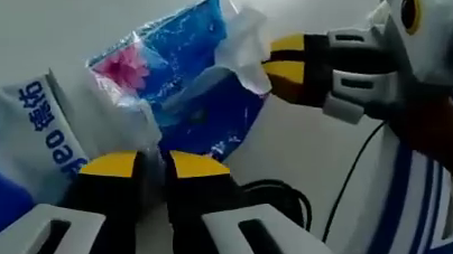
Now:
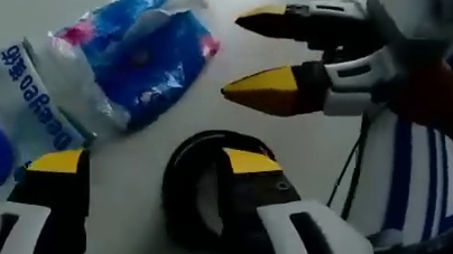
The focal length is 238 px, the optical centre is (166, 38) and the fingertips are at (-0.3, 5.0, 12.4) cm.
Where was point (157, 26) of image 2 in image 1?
[218, 80]
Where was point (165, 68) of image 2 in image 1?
[226, 127]
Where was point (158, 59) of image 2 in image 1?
[218, 116]
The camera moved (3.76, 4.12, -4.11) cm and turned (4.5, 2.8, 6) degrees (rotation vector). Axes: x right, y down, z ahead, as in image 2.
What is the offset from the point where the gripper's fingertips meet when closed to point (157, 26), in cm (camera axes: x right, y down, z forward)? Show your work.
In image 1: (218, 80)
Lens distortion: small
Without the rotation = (218, 80) rotated by (-4.5, -2.8, -6) degrees = (212, 94)
Parallax in y = 94 - 26 = 68 px
Pixels from centre = 94 - 38 = 56 px
Depth = (focal length * move down - pixels from centre * move ahead) / parallax = (238 * 4.12 - 56 * (-4.11)) / 68 = (980.56 - (-230.16)) / 68 = 1210.72 / 68 = 17.8 cm
Right of the camera = (x - centre x) * depth / focal length = (157 - 166) * 17.8 / 238 = -0.7 cm
Down from the camera = (y - centre y) * depth / focal length = (26 - 38) * 17.8 / 238 = -0.9 cm
From the fingertips = (right, down, depth) - fingertips = (-0.7, -0.9, 17.8) - (-0.3, 5.0, 12.4) = (-0.4, -5.9, 5.4) cm
Between the fingers? no
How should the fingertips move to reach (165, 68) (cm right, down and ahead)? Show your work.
In image 1: (226, 127)
Lens distortion: small
Without the rotation = (226, 127) rotated by (-4.5, -2.8, -6) degrees = (226, 141)
Parallax in y = 141 - 68 = 73 px
Pixels from centre = 141 - 38 = 103 px
Depth = (focal length * move down - pixels from centre * move ahead) / parallax = (238 * 4.12 - 103 * (-4.11)) / 73 = (980.56 - (-423.33)) / 73 = 1403.89 / 73 = 19.2 cm
Right of the camera = (x - centre x) * depth / focal length = (165 - 166) * 19.2 / 238 = -0.1 cm
Down from the camera = (y - centre y) * depth / focal length = (68 - 38) * 19.2 / 238 = 2.4 cm
From the fingertips = (right, down, depth) - fingertips = (-0.1, 2.4, 19.2) - (-0.3, 5.0, 12.4) = (0.2, -2.6, 6.8) cm
Between the fingers? no
